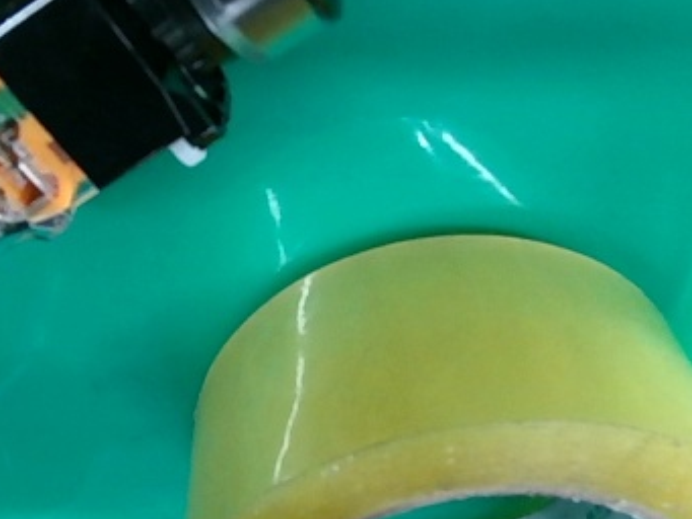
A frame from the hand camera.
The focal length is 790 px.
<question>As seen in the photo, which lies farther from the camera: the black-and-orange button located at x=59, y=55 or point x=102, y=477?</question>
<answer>point x=102, y=477</answer>
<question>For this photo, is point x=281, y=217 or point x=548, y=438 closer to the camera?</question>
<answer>point x=548, y=438</answer>
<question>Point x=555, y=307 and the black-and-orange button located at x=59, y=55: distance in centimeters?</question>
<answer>8.6</answer>
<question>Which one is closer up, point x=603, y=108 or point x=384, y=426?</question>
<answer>point x=384, y=426</answer>
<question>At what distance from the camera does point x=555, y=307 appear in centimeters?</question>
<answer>13.3</answer>
